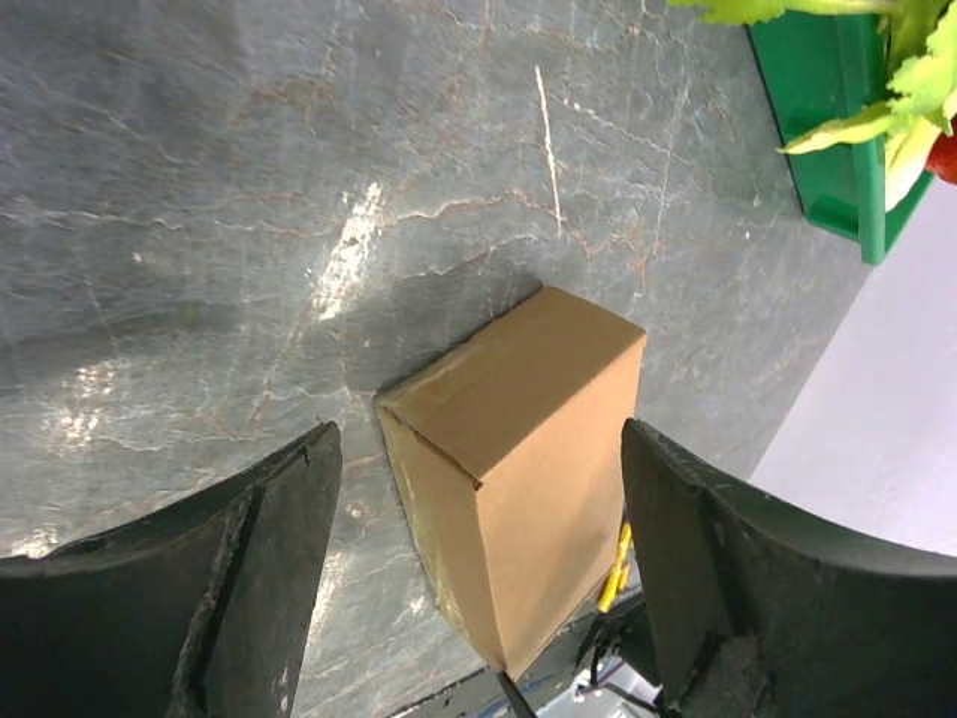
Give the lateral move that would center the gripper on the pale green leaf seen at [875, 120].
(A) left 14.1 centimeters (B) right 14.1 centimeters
B
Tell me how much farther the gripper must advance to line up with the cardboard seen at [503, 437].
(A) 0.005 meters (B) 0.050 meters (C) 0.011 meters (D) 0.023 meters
D
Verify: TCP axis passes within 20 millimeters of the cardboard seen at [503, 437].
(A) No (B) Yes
A
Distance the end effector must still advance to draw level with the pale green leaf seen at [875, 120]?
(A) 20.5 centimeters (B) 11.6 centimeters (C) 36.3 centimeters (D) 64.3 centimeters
B
